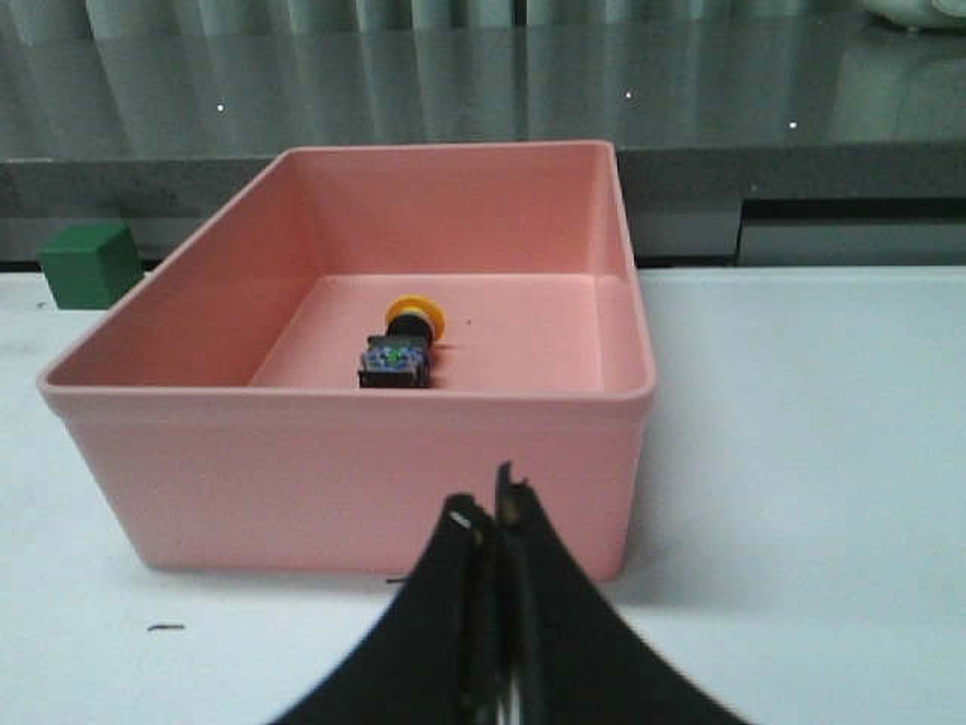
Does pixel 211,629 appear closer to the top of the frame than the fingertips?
no
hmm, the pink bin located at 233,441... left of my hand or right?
left
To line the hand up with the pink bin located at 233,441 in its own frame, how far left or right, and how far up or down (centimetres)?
10.0 left and 6.6 down
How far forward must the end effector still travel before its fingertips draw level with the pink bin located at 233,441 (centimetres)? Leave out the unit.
16.0
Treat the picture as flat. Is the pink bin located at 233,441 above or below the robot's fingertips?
above
